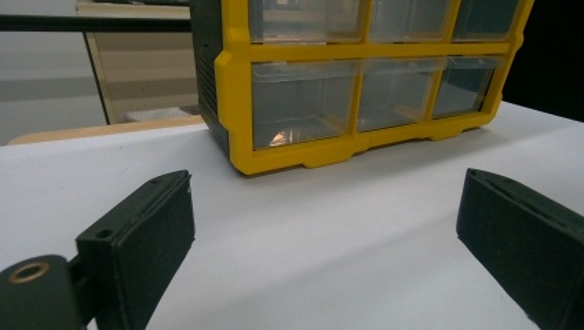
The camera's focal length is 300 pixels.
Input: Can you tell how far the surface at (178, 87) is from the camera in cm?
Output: About 134 cm
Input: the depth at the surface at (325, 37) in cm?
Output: About 27 cm
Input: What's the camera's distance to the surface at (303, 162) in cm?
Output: About 30 cm
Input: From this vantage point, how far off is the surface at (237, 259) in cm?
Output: About 20 cm
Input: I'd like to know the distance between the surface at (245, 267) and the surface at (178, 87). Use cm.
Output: About 131 cm
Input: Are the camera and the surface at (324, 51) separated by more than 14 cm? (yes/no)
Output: Yes
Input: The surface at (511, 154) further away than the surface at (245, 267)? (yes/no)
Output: Yes
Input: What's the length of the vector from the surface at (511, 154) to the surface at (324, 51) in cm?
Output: About 28 cm
